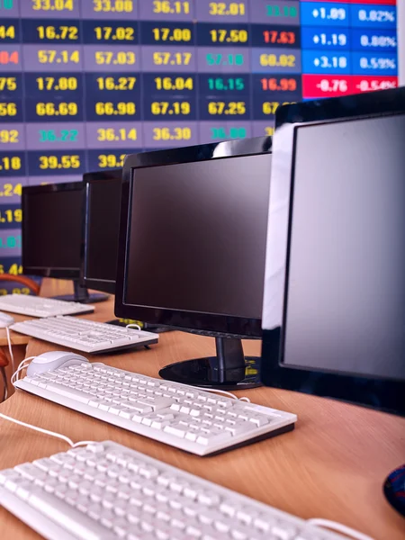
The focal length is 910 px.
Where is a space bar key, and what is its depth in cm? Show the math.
Location: (68, 392)
Edge pixels: (47, 384), (88, 400)
Size in the image = √((88 - 47)² + (400 - 384)²) = 44 px
Actual size ≈ 6.6 cm
Depth = focal length × actual size / size in the image = 910 × 6.6 / 44 = 136.5 cm
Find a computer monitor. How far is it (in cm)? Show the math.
Location: (198, 249)
Edge pixels: (193, 147), (203, 384)
Size in the image = √((203 - 193)² + (384 - 147)²) = 237 px
Actual size ≈ 39.1 cm
Depth = focal length × actual size / size in the image = 910 × 39.1 / 237 = 150.1 cm
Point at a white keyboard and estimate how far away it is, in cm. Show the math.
Location: (160, 408)
Edge pixels: (17, 381), (290, 429)
Size in the image = √((290 - 17)² + (429 - 381)²) = 277 px
Actual size ≈ 38.1 cm
Depth = focal length × actual size / size in the image = 910 × 38.1 / 277 = 125.2 cm
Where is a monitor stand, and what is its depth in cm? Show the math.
Location: (218, 368)
Edge pixels: (159, 373), (259, 364)
Size in the image = √((259 - 159)² + (373 - 364)²) = 100 px
Actual size ≈ 16.6 cm
Depth = focal length × actual size / size in the image = 910 × 16.6 / 100 = 151.1 cm
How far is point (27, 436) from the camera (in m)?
1.24
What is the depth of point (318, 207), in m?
1.14
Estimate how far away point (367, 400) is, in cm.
108.4
